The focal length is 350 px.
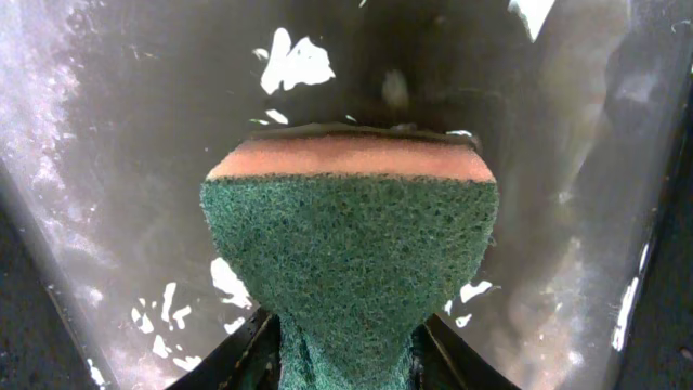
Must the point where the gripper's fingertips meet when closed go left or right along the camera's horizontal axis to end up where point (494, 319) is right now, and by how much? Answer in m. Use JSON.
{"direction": "right", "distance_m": 0.047}

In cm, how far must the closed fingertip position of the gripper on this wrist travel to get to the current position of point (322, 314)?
2.2

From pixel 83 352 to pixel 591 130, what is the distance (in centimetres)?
16.9

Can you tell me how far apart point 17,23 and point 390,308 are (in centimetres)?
10.6

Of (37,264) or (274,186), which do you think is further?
(37,264)

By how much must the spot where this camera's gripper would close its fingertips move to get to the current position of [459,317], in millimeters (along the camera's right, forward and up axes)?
(36, 14, -4)

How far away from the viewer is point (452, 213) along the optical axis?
64 millimetres

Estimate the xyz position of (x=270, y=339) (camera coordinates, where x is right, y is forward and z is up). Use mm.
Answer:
(-17, 81, -34)

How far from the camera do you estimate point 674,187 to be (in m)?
0.085

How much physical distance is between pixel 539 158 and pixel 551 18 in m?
0.032

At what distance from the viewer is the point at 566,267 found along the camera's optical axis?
0.099 metres

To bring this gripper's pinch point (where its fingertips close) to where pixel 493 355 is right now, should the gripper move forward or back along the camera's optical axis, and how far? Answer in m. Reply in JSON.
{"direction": "forward", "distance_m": 0.020}

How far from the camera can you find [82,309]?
0.379ft

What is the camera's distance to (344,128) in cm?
8.6

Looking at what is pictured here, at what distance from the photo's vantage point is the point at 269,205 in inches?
2.60

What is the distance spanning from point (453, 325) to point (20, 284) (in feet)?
0.427

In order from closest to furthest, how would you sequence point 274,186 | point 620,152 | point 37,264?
point 274,186, point 620,152, point 37,264

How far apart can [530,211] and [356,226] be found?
0.054 m

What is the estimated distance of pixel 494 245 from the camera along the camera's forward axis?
9.8 centimetres

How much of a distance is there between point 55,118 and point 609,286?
6.23 inches

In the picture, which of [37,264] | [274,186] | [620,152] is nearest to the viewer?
[274,186]

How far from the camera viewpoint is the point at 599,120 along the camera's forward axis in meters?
0.082

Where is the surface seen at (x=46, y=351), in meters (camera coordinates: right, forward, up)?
(-0.093, 0.108, -0.049)

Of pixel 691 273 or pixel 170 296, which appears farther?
pixel 170 296

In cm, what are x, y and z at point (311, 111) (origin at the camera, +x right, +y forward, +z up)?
(-0.8, 8.5, 2.0)

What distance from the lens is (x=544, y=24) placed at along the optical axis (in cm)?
7.5
